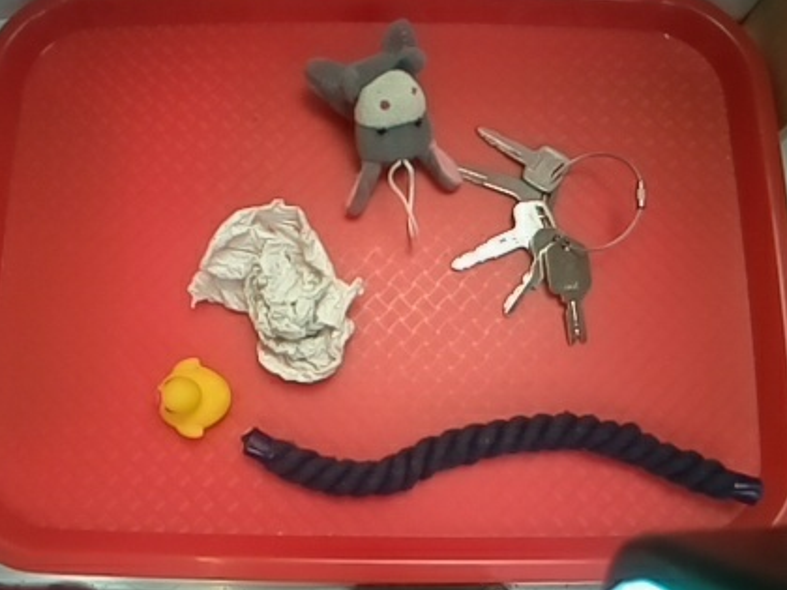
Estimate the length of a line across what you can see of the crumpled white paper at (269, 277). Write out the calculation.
Physical size ≈ 8.3 cm
Edge pixels: (217, 231), (345, 343)
Apparent size = √((345 − 217)² + (343 − 231)²) = 170 px
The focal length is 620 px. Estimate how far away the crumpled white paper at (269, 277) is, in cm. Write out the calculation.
Depth = focal length × physical size / apparent size = 620 × 8.3 / 170 = 30.3 cm
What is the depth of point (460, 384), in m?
0.308
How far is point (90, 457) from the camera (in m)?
0.299
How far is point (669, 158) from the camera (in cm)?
32.5
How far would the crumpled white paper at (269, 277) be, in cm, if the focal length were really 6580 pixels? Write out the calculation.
Depth = focal length × physical size / apparent size = 6580 × 8.3 / 170 = 321.3 cm
